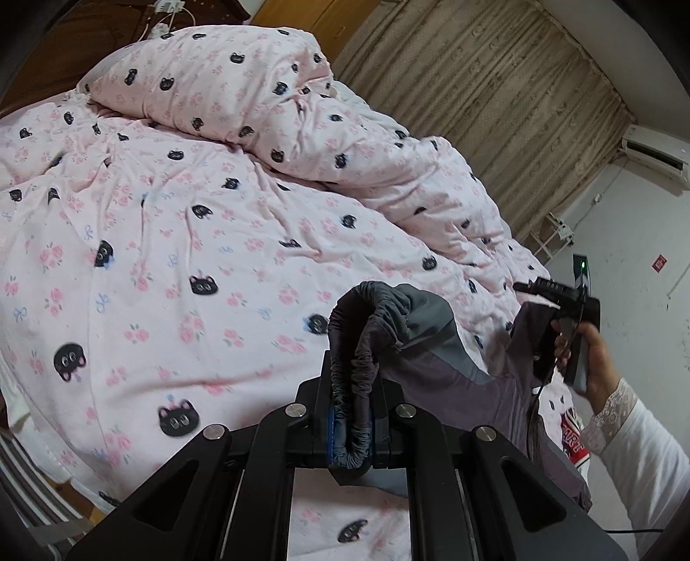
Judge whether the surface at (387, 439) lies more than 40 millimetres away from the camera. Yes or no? yes
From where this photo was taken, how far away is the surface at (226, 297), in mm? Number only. 250
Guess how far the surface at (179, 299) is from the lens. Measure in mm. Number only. 209
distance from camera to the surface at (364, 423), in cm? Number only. 8.1
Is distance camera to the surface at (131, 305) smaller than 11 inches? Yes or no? yes
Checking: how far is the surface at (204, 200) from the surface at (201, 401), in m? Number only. 0.283
